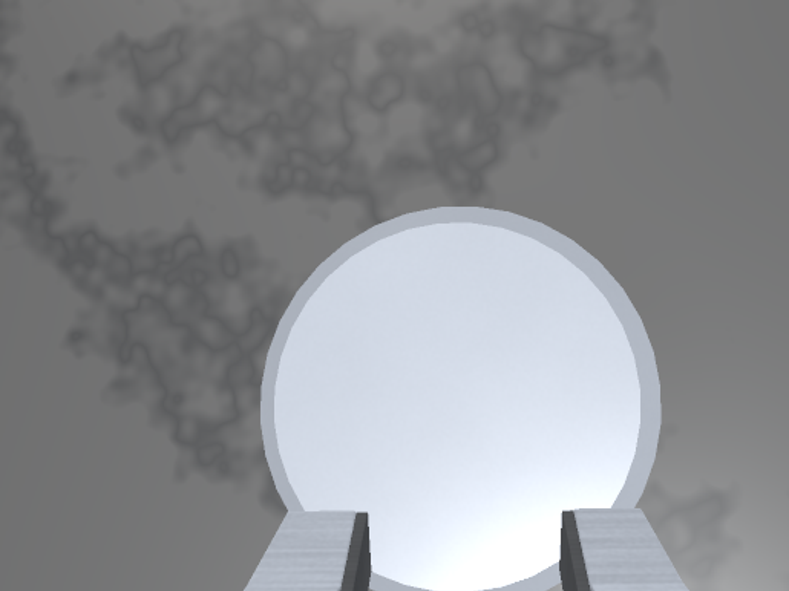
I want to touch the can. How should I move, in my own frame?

1 mm to the left, 5 mm up, 35 mm forward

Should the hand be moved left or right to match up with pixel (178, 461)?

left

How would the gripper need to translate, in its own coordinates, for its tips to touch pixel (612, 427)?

26 mm to the right, 2 mm up, 30 mm forward

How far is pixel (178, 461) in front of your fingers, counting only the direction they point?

134 mm

